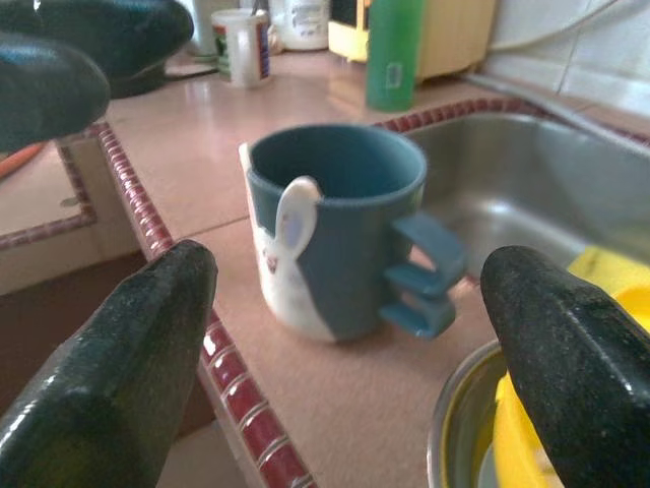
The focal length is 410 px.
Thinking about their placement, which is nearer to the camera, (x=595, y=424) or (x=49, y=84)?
(x=595, y=424)

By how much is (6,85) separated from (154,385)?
0.270ft

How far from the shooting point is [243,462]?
186 mm

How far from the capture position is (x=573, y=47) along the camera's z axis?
0.53 meters

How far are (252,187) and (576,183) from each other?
47.4 centimetres

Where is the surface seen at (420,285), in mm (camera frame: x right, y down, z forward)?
(37, 18, 159)

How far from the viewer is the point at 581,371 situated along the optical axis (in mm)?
63

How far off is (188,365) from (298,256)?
0.09 meters

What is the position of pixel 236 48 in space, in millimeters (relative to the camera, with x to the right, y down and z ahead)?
(-123, -260, 555)

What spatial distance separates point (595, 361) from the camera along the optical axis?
60mm

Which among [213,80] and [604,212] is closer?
[604,212]

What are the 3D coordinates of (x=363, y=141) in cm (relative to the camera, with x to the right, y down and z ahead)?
(2.0, -5.2, 21.8)

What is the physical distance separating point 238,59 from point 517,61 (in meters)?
0.41

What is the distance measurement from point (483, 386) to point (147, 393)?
15.0 centimetres

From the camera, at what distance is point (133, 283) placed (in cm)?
7.3

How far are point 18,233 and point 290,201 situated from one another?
49.5 centimetres

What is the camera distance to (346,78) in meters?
0.62

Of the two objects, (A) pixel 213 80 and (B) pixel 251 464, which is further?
(A) pixel 213 80

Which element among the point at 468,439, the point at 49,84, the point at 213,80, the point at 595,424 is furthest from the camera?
the point at 213,80

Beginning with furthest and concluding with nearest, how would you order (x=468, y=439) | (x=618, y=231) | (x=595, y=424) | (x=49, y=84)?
(x=618, y=231) → (x=468, y=439) → (x=49, y=84) → (x=595, y=424)

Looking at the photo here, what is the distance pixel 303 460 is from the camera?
171 millimetres

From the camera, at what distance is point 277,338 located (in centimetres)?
22.3

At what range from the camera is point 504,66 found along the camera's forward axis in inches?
24.37
